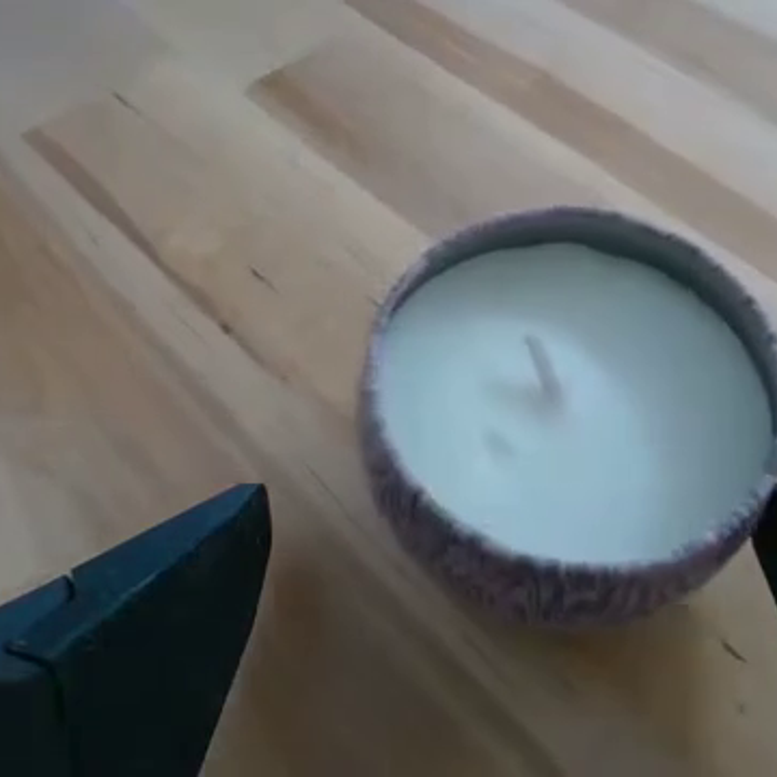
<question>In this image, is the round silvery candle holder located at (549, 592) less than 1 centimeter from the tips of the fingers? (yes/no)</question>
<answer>No.</answer>
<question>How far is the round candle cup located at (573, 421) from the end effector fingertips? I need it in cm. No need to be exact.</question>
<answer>Roughly 2 centimeters.</answer>
